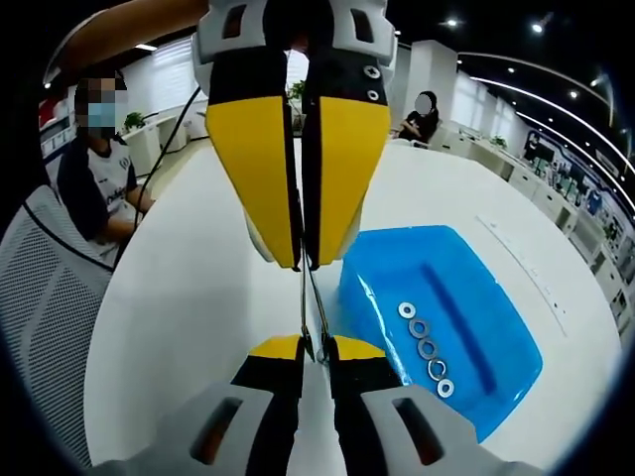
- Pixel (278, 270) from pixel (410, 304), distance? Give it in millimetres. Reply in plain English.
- Pixel (278, 270) and pixel (410, 304) sit about 124 mm from each other.
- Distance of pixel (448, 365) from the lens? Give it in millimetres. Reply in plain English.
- The image puts pixel (448, 365) at a depth of 122 mm.
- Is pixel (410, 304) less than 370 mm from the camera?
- yes
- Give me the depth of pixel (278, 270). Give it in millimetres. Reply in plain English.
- The camera's distance to pixel (278, 270) comes out to 193 mm.
